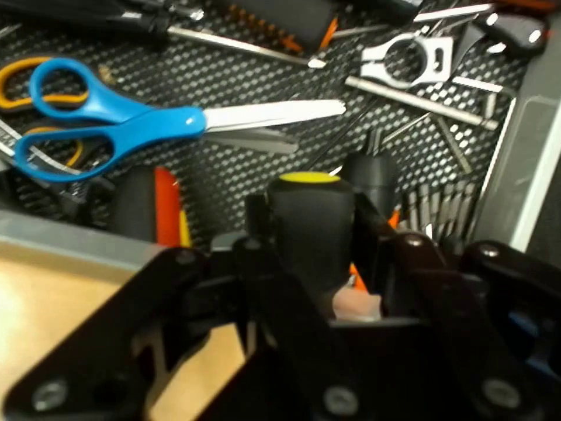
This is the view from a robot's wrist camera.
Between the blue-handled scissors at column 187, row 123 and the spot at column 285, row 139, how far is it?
7.0 cm
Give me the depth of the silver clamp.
29.6 cm
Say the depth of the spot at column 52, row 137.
29.2 cm
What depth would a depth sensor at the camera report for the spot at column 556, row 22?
28.6 cm
